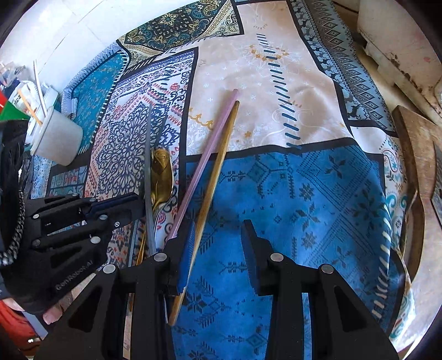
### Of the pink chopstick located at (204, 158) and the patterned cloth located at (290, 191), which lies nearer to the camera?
the patterned cloth

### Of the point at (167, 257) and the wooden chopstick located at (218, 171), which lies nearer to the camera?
the point at (167, 257)

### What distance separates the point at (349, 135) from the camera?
approximately 108 mm

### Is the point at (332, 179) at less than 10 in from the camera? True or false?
true

